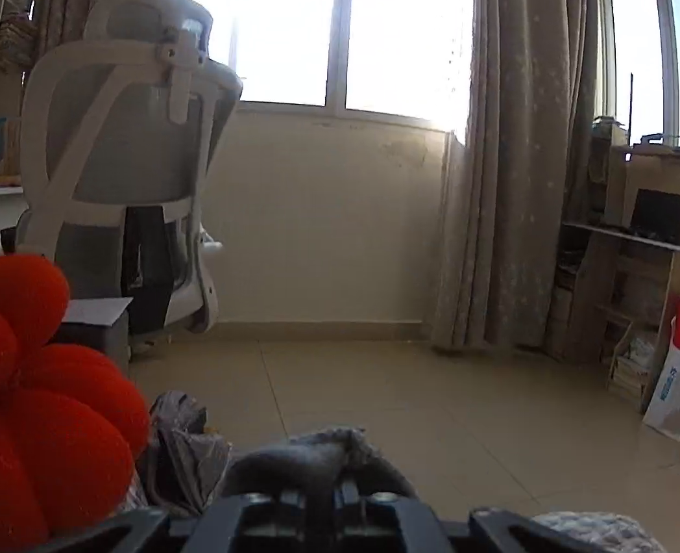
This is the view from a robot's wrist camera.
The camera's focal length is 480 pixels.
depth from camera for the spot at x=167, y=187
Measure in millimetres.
965
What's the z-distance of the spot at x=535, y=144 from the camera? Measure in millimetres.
2230
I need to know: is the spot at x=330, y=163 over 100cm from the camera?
yes
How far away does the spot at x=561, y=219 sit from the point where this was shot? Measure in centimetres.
231.6
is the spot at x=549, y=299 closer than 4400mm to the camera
yes
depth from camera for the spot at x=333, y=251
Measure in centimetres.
231.6
